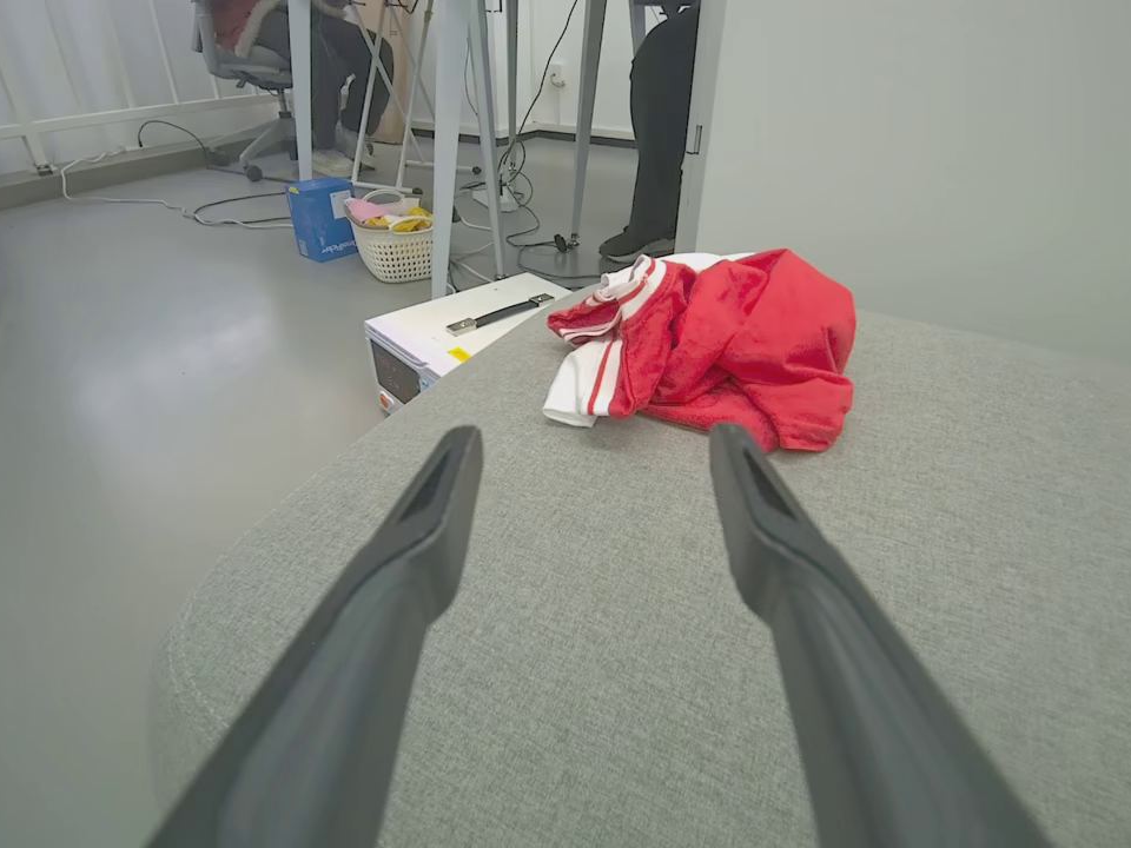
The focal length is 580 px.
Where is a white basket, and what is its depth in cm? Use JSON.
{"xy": [396, 249], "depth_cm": 130.6}
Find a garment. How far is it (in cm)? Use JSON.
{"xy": [727, 340], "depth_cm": 31.5}
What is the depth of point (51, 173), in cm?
194.2
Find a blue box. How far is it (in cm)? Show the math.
Location: (319, 218)
Endpoints: (316, 179), (330, 259)
Size in the image = √((330 - 316)² + (259 - 179)²) = 81 px
True size ≈ 19.3 cm
Depth = focal length · true size / size in the image = 580 · 19.3 / 81 = 138.2 cm
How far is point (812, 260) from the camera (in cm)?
68.3
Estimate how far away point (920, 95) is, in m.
0.552
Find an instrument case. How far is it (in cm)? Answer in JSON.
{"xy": [461, 324], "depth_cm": 82.8}
